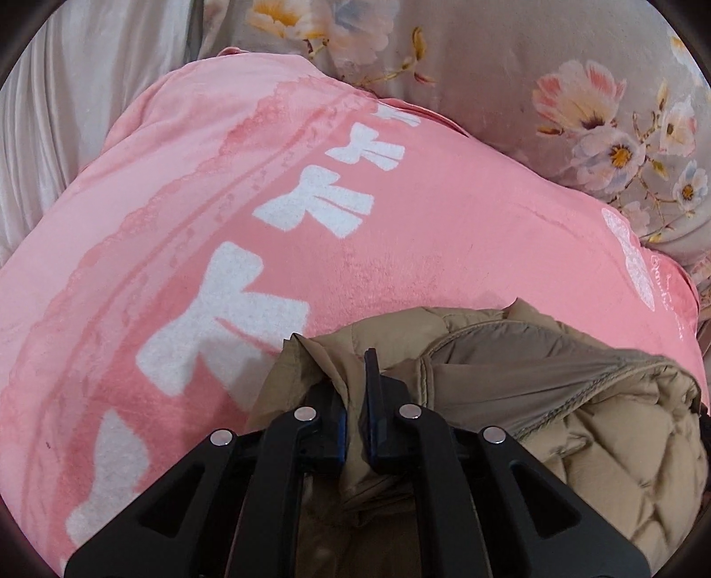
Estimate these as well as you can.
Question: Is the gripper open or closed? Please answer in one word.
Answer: Closed

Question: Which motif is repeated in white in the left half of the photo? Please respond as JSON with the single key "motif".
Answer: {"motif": "bow"}

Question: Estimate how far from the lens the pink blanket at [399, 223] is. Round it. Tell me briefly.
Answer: The depth is 26 centimeters.

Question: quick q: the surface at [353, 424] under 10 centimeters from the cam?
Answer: yes

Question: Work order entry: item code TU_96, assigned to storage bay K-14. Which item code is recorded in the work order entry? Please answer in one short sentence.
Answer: The recorded item code is TU_96.

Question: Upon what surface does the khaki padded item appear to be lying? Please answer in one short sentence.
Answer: The khaki padded item appears to be lying on pink fabric.

